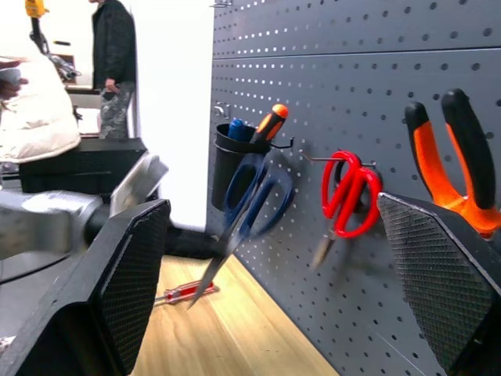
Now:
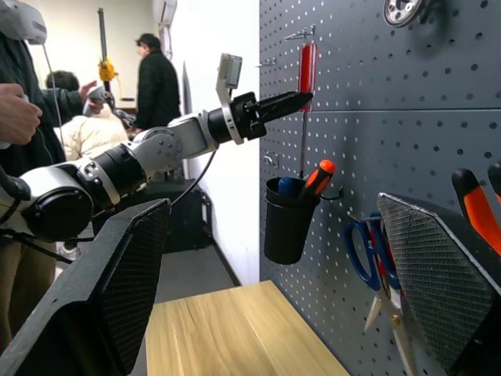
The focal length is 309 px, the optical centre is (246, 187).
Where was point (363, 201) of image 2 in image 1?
[314, 150]
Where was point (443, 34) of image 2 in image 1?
out of view
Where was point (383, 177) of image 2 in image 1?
[335, 123]
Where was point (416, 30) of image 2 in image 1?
out of view
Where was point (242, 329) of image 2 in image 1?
[186, 280]
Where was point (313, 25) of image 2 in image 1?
out of view
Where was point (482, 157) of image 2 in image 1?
[430, 99]
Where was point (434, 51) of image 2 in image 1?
out of view
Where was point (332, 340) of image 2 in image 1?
[275, 288]
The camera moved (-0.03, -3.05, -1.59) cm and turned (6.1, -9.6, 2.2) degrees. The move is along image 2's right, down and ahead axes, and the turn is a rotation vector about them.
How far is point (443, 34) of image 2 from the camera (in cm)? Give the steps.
In image 1: out of view, so can't triangulate
Depth ≈ 27.2 cm
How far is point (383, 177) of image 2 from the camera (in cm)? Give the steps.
In image 1: (335, 123)
Lens distortion: small
Corrected for the turn = (335, 123) rotated by (-6.1, 9.6, -2.2) degrees = (390, 149)
Parallax in y = 149 - 177 = -28 px
Pixels from centre = 149 - 187 = -38 px
Depth = (focal length * move down - pixels from centre * move ahead) / parallax = (309 * (-3.05) - (-38) * (-1.59)) / (-28) = (-942.45 - 60.42) / (-28) = -1002.87 / (-28) = 35.8 cm
